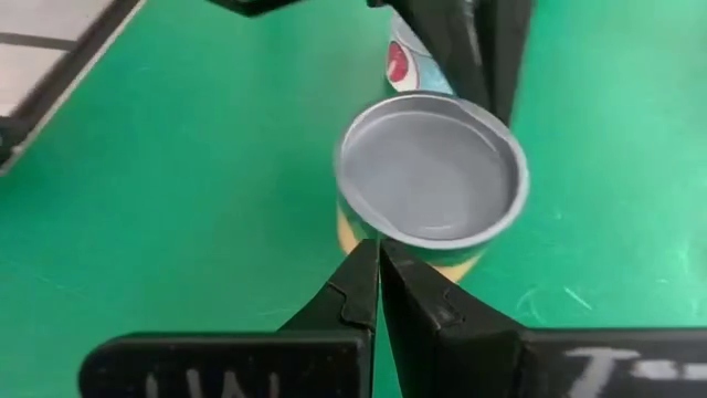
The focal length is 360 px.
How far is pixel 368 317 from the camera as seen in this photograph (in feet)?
0.207

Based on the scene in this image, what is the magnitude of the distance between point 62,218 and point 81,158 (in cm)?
3.5

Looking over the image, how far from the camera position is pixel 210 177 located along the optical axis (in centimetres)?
18.2

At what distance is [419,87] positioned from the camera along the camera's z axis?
19.9 centimetres

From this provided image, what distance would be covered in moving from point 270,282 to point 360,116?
3.12 inches

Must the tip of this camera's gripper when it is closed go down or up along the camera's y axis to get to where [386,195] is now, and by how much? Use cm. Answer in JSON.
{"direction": "up", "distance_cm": 2.0}

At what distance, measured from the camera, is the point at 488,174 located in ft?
0.388

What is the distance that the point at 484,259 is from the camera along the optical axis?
0.530ft

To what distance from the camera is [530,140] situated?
199 mm

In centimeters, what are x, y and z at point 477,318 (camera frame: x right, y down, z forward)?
(2.2, 2.1, 6.3)

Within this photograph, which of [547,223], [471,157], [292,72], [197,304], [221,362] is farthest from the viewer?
[292,72]

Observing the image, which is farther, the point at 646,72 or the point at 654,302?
the point at 646,72

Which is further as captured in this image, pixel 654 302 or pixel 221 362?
pixel 654 302

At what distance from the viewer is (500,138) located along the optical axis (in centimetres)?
11.9

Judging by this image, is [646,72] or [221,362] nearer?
[221,362]

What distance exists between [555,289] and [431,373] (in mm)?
116

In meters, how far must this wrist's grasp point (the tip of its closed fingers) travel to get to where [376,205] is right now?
0.018

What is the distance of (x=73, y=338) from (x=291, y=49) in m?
0.193

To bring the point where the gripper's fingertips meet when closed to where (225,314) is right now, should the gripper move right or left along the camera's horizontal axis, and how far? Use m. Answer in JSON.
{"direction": "left", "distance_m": 0.061}

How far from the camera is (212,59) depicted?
23.0 centimetres

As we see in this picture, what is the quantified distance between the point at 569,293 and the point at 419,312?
118 millimetres

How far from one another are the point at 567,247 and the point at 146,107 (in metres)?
0.232

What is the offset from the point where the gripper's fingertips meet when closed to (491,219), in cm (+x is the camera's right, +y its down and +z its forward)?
(3.2, -1.2, 0.1)

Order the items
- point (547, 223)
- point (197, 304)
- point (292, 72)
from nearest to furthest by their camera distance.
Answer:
point (197, 304) < point (547, 223) < point (292, 72)

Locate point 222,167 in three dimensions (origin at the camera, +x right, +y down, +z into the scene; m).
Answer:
(-0.065, -0.016, 0.185)

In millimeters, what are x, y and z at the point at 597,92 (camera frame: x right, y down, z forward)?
(151, -66, 220)

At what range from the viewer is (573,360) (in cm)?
3.6
